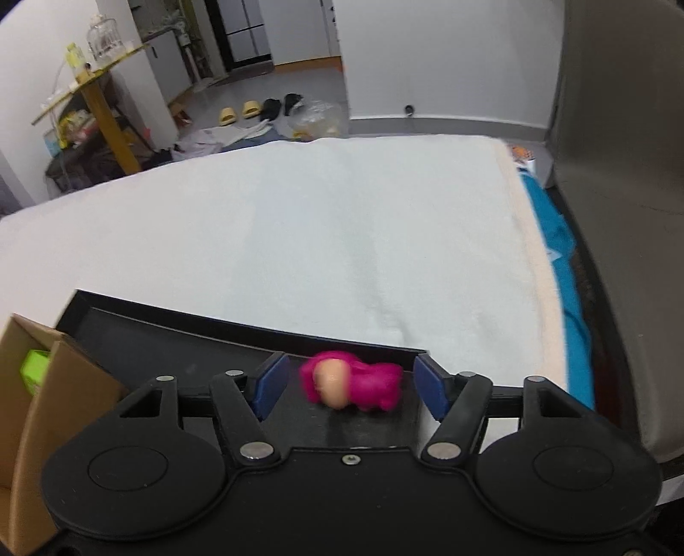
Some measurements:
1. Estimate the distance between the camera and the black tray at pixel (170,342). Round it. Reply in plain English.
26 cm or so.
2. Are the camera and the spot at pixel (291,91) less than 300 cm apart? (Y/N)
Y
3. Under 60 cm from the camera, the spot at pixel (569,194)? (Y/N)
Y
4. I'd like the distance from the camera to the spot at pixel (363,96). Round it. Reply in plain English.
Its depth is about 115 cm.
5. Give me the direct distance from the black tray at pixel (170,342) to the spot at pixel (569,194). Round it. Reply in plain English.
I'd say 50 cm.
